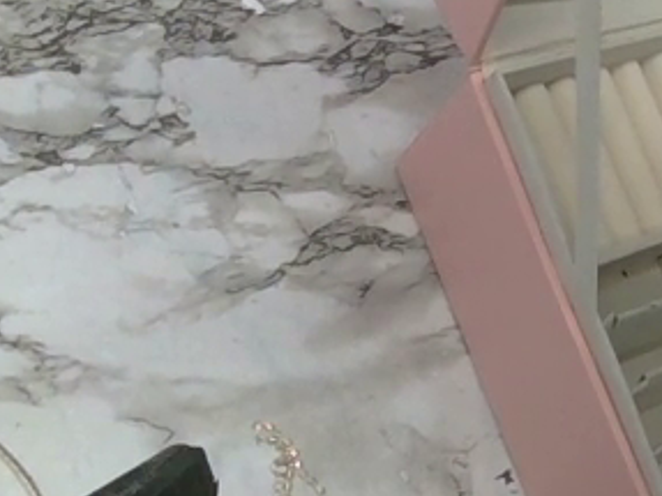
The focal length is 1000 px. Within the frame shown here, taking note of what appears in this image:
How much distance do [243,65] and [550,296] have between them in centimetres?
14.7

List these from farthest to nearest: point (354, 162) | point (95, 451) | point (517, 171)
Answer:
point (354, 162) → point (95, 451) → point (517, 171)

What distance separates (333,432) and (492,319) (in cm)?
6.6

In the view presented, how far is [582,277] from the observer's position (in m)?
0.28

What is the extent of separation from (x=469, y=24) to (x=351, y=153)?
3.46 inches

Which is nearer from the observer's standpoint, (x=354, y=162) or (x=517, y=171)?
(x=517, y=171)

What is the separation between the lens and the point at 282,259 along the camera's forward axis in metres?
0.35

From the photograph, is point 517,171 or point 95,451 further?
point 95,451

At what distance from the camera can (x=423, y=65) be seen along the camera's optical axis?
392mm

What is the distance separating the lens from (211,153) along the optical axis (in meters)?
0.36

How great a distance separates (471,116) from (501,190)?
0.99 inches

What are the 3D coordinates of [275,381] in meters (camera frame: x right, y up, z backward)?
(-0.017, -0.046, -0.341)

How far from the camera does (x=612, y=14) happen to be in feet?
1.05

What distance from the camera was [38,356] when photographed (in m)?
0.33

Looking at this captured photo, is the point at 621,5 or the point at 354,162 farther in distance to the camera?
the point at 354,162

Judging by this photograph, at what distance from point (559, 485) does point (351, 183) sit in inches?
5.18

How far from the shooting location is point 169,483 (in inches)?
5.16

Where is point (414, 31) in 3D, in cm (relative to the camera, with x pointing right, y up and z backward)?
(3.4, 8.3, -39.6)

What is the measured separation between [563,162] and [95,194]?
15.3cm

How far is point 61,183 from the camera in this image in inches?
13.60

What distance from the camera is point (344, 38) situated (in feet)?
1.27

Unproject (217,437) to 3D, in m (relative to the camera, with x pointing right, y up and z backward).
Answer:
(-0.036, -0.062, -0.332)

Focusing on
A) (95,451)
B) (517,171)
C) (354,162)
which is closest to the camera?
(517,171)
